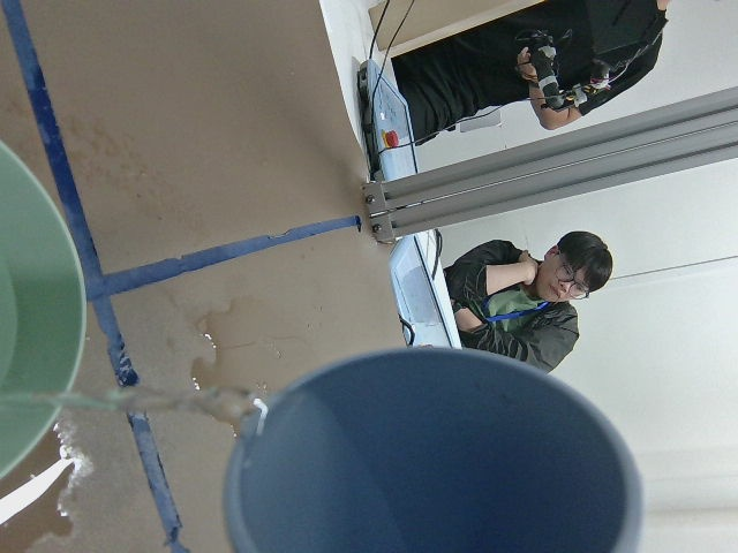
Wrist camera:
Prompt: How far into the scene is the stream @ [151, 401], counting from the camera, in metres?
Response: 0.259 metres

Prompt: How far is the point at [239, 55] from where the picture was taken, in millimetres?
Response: 411 millimetres

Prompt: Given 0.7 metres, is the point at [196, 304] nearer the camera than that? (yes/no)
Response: Yes

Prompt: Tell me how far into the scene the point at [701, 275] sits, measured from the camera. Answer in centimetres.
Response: 222.0 centimetres

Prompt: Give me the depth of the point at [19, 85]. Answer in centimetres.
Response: 23.0 centimetres

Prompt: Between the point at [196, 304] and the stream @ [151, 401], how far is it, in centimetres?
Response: 6.7 centimetres

